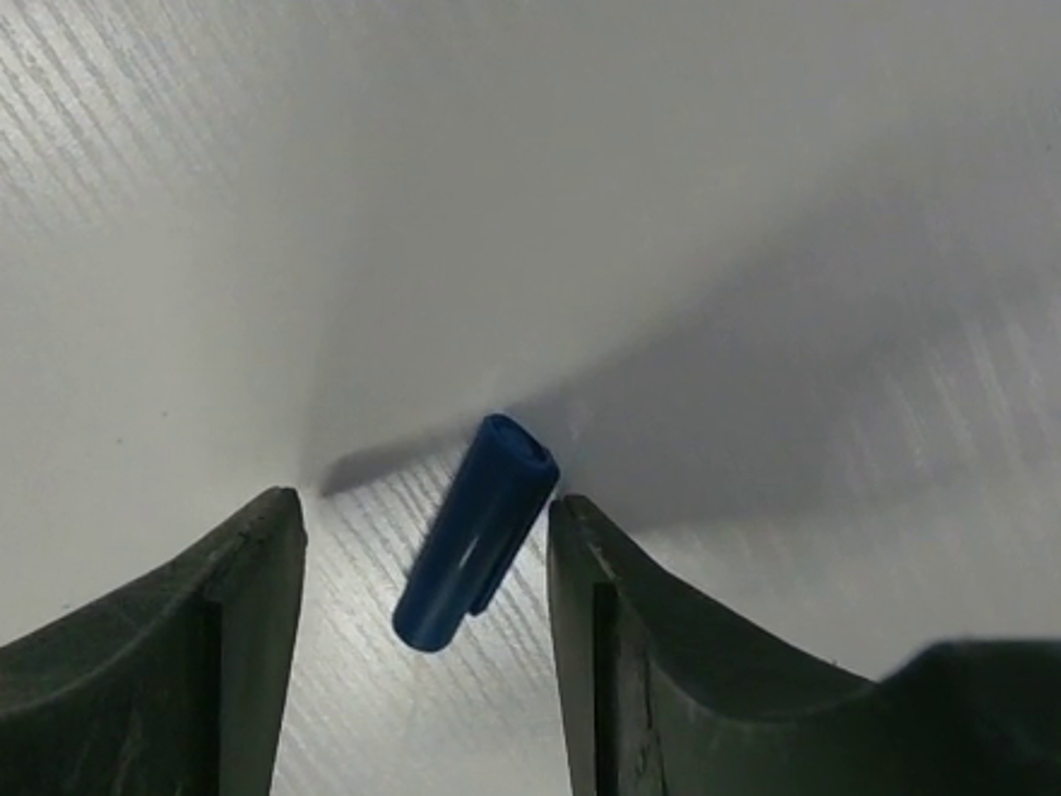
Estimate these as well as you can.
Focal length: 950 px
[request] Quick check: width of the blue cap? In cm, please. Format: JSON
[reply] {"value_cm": 1.4}
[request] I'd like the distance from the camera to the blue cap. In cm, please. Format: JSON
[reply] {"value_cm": 14.4}
